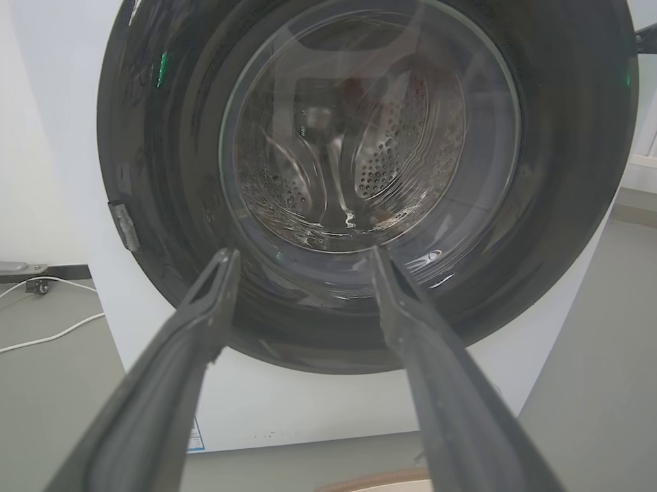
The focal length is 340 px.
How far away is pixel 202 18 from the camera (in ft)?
0.796

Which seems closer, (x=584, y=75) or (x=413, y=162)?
(x=584, y=75)

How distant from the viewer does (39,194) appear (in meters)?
0.857

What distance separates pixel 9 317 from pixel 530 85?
4.056 feet

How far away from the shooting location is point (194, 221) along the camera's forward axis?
1.073ft

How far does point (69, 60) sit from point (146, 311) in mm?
267

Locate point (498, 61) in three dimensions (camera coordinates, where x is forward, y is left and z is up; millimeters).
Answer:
(303, -155, 168)

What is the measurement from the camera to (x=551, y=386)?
2.303ft

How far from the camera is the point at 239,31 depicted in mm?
260

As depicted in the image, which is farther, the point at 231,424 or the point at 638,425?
the point at 638,425

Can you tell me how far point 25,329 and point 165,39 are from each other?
95.3 cm

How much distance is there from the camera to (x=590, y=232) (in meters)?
0.365

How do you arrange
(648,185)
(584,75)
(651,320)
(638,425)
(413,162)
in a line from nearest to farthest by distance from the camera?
(584,75) → (413,162) → (638,425) → (651,320) → (648,185)

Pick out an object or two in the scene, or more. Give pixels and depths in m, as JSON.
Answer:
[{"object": "washing machine door", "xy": [560, 204], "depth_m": 0.357}]

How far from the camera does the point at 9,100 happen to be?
2.417 ft

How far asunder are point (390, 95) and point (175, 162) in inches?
8.95

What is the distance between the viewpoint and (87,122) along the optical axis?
279 mm

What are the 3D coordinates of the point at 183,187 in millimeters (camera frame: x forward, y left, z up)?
(310, 137, 55)
